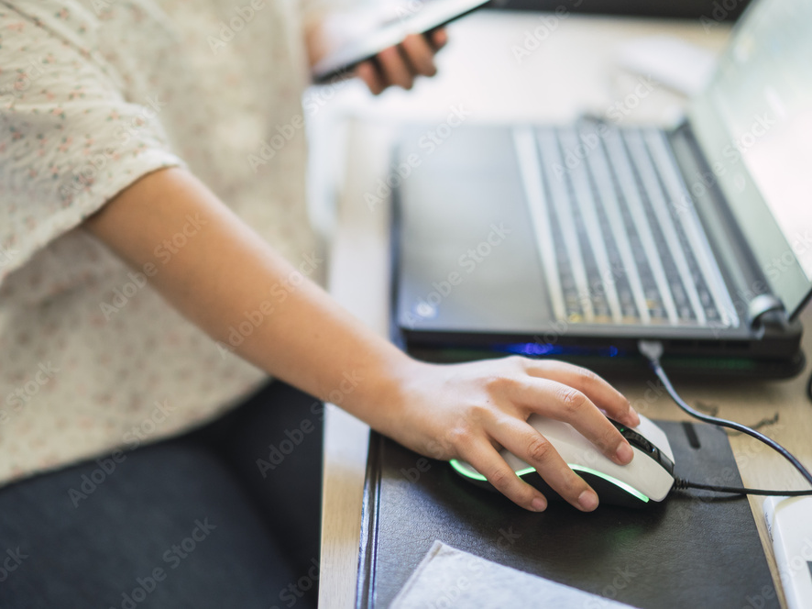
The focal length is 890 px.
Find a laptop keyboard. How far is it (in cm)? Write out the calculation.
Position in the image: (619, 228)
Endpoints: (538, 127), (694, 324)
Size in the image = √((694 − 538)² + (324 − 127)²) = 251 px
Actual size ≈ 17.8 cm
Depth = focal length × actual size ÷ size in the image = 890 × 17.8 ÷ 251 = 63.1 cm
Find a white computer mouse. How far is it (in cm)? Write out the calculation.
Position in the image: (597, 465)
Endpoints: (450, 461), (672, 467)
Size in the image = √((672 − 450)² + (467 − 461)²) = 222 px
Actual size ≈ 11.8 cm
Depth = focal length × actual size ÷ size in the image = 890 × 11.8 ÷ 222 = 47.3 cm
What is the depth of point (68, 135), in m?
0.518
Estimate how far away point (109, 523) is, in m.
0.583
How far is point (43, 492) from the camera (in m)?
0.596
